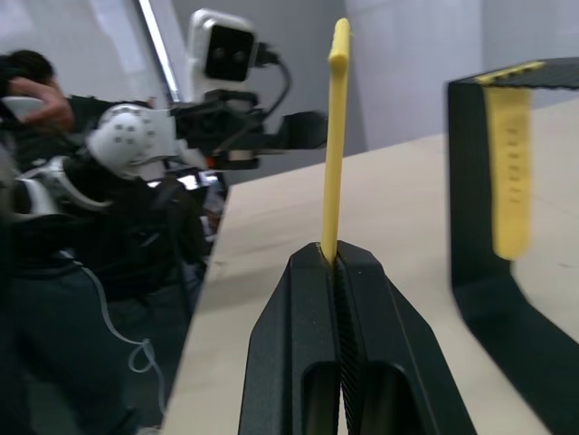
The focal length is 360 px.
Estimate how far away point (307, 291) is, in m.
0.070
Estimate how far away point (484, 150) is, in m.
0.213
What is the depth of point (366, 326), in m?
0.063
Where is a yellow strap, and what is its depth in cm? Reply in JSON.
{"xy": [338, 59], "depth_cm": 7.1}
